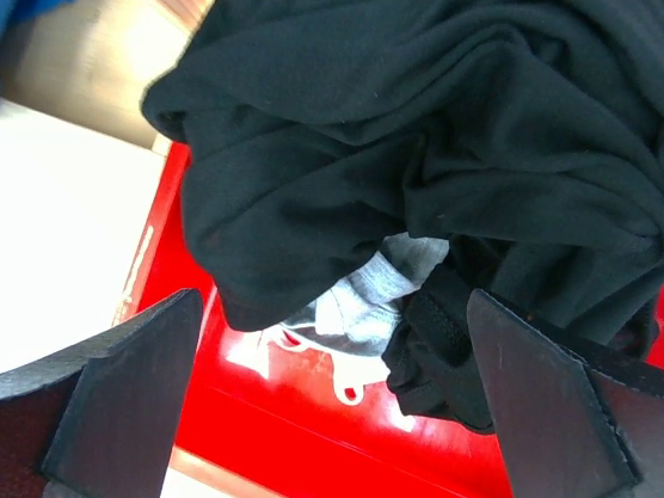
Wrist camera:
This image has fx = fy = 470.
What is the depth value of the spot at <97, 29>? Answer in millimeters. 353 millimeters
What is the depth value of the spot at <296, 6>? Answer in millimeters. 191 millimeters
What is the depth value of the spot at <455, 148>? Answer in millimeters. 179 millimeters
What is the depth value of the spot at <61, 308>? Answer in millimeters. 357 millimeters
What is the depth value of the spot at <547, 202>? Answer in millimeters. 165 millimeters
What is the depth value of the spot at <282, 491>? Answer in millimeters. 253 millimeters
